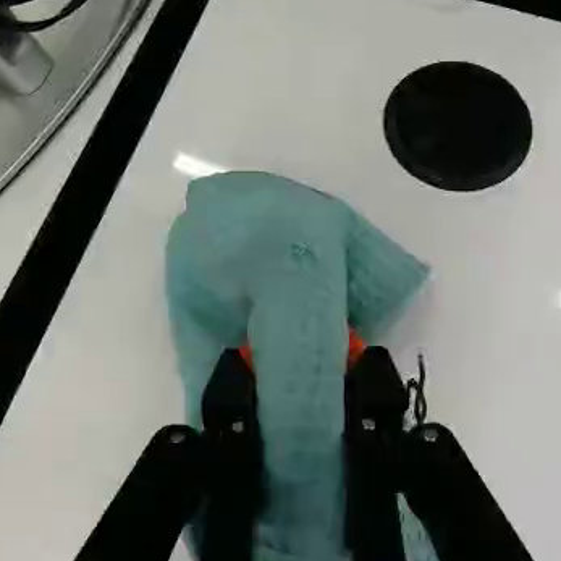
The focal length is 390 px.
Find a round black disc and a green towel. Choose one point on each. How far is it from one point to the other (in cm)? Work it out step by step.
Round black disc: pixel (458, 122), depth ≈ 23.8 cm
Green towel: pixel (275, 267), depth ≈ 14.4 cm
Offset in the image plane ≈ 14.1 cm
Depth offset = 23.8 - 14.4 = 9.4 cm
Straight-line distance = sqrt(offset in the image plane^2 + depth offset^2) = sqrt(14.1^2 + 9.4^2) = 16.9 cm
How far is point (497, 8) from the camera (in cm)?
25.6
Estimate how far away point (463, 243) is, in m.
0.222
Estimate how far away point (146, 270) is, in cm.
22.6
